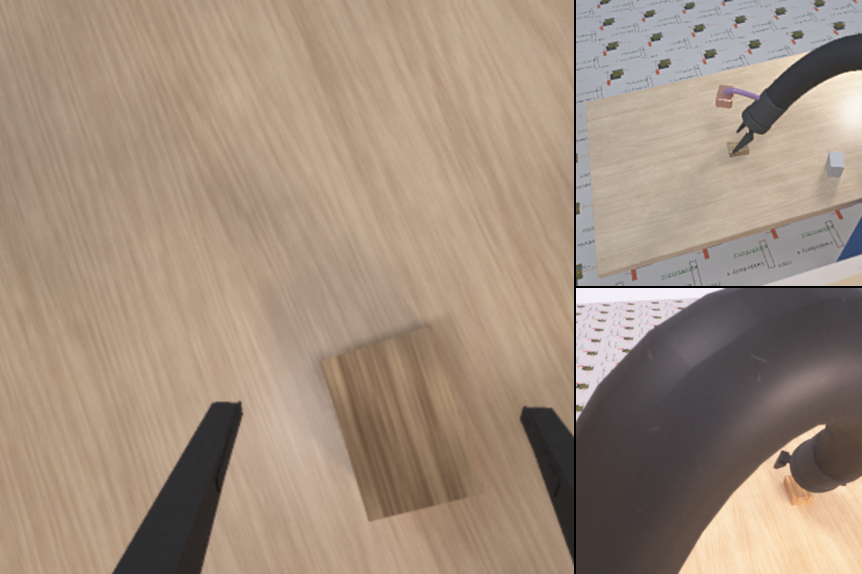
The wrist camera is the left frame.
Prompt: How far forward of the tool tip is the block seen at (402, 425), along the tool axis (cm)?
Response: 0.9 centimetres

